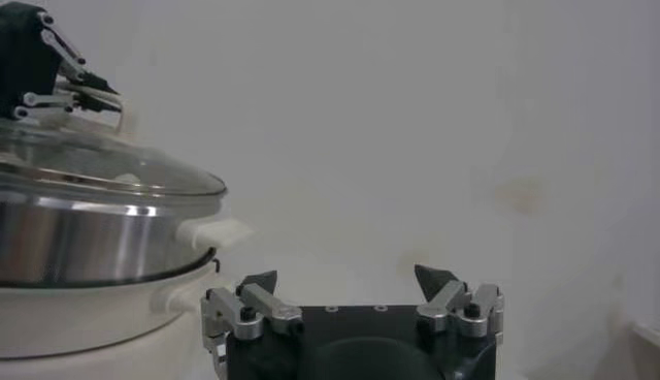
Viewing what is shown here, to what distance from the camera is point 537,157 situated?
0.59 m

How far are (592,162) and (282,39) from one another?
59.3 cm

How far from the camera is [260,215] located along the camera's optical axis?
2.179ft

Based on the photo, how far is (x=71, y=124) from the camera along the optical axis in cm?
33.8

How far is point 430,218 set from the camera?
623mm

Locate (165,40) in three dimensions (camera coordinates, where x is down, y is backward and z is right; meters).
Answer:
(-0.303, -0.674, -0.334)

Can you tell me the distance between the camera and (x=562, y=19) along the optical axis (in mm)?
572

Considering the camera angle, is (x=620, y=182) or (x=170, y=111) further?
(x=170, y=111)

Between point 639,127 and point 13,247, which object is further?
point 639,127

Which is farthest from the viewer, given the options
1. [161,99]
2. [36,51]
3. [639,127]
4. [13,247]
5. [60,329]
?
[161,99]

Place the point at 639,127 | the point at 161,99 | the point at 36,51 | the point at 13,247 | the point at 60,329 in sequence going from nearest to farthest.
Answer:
the point at 13,247
the point at 60,329
the point at 36,51
the point at 639,127
the point at 161,99

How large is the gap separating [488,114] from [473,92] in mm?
46

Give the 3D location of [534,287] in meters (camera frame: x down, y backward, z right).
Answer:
(0.168, -0.612, 0.362)

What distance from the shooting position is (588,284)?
60.2 centimetres

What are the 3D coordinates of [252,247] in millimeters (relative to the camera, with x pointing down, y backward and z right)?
(104, -670, -160)

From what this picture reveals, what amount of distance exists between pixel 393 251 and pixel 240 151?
351mm

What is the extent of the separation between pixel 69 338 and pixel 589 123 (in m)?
0.75

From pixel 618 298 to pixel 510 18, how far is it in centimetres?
52.5

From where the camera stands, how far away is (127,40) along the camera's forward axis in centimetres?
68.1

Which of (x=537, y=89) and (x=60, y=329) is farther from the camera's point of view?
(x=537, y=89)

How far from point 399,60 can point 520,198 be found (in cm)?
32.5

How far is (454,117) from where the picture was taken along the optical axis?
23.75 inches

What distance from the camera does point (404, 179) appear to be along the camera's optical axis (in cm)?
62.3
